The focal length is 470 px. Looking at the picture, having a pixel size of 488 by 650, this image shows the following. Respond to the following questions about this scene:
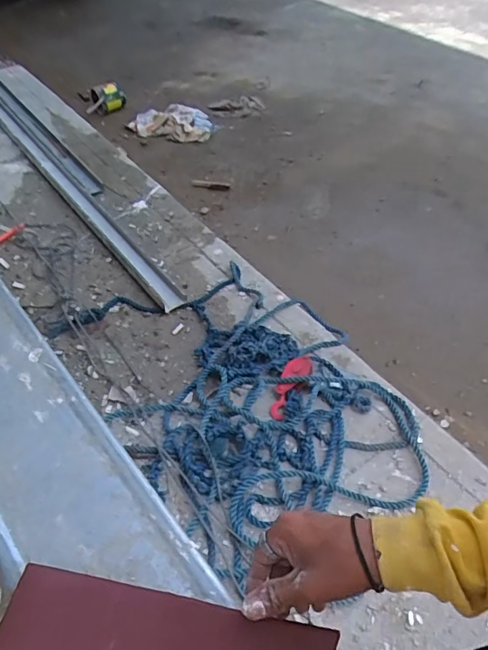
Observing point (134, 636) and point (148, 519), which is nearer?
point (134, 636)

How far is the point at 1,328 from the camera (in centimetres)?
61.2

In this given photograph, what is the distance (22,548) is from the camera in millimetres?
428

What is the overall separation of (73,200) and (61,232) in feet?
0.858

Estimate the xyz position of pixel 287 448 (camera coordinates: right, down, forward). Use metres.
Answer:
(0.127, 0.358, 1.352)

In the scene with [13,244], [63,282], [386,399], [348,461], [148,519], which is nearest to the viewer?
[148,519]

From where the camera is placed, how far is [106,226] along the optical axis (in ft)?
7.154

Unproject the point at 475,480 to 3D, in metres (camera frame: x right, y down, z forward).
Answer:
(0.649, 0.435, 1.305)

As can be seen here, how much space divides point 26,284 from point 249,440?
3.936 ft

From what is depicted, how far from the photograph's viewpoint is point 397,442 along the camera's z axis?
1383 mm

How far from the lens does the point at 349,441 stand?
1383 millimetres

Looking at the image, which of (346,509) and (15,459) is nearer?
(15,459)

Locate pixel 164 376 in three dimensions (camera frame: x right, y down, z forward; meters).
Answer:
(-0.270, 0.176, 1.585)

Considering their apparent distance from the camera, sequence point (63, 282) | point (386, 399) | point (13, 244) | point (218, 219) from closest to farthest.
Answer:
point (386, 399)
point (63, 282)
point (13, 244)
point (218, 219)

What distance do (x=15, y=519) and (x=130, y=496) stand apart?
10.9 centimetres

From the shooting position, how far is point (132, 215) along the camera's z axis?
229.0 cm

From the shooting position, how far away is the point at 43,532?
1.434ft

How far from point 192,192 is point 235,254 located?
0.875 m

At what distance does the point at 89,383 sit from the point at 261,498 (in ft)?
2.274

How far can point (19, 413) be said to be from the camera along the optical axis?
52.8 cm

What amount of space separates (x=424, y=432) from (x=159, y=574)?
46.04 inches

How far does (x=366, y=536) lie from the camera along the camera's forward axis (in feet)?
1.111
